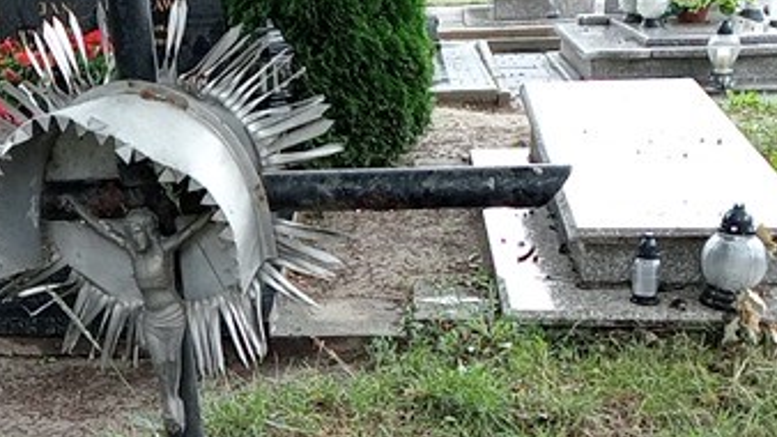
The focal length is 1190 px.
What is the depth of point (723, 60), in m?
6.325
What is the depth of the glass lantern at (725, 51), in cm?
640.0
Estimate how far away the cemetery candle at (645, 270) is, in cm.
352.0
